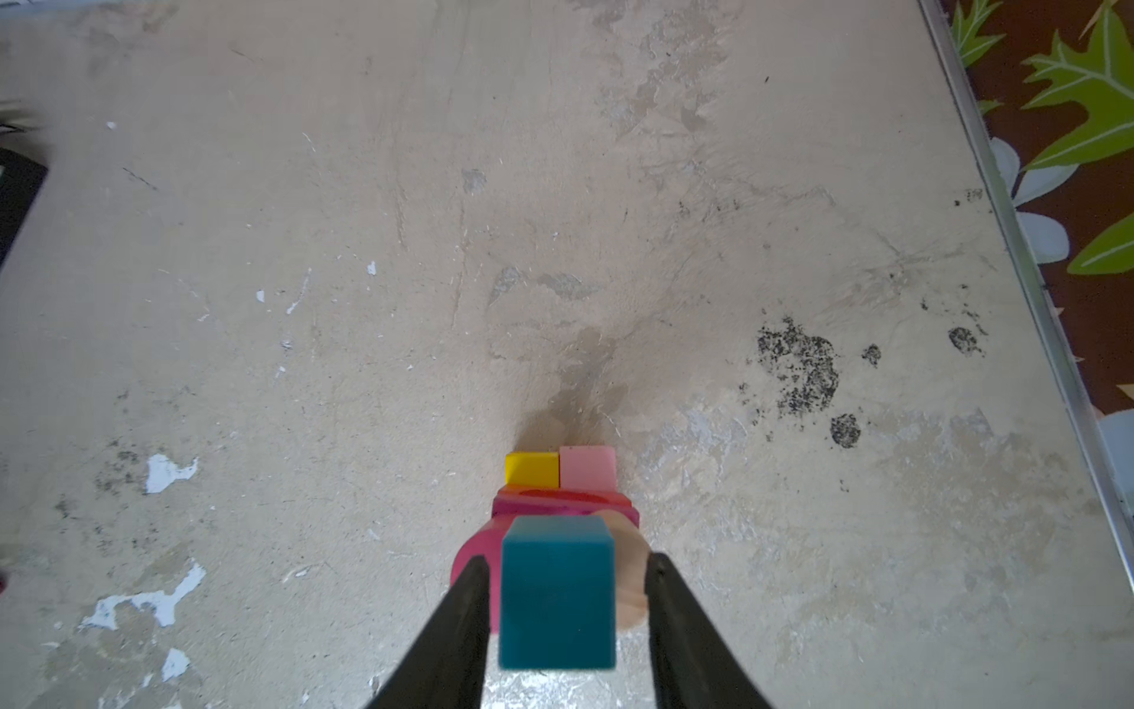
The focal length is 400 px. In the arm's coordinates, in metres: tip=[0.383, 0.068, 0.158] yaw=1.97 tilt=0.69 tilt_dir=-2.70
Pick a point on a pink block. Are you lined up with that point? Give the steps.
Pink block: pixel (588, 468)
Spot straight below the gripper: (568, 501)
Gap right in the picture ≈ 0.010 m
Gap up in the picture ≈ 0.019 m
Picture right, in the arm's axes = (cos(yaw), sin(yaw)) = (cos(1.97), sin(1.97)) = (-0.389, 0.921)
Picture up, in the arm's axes = (-sin(yaw), cos(yaw)) = (-0.921, -0.389)
Move = gap right × picture right + gap up × picture up = 0.010 × (-0.389, 0.921) + 0.019 × (-0.921, -0.389) = (-0.021, 0.002) m
New position = tip + move = (0.383, 0.068) + (-0.021, 0.002) = (0.362, 0.070) m
Length of the move = √((-0.021)² + 0.002²) = 0.021 m
Lined up (within 0.02 m)? 0.021 ≥ 0.02, so no
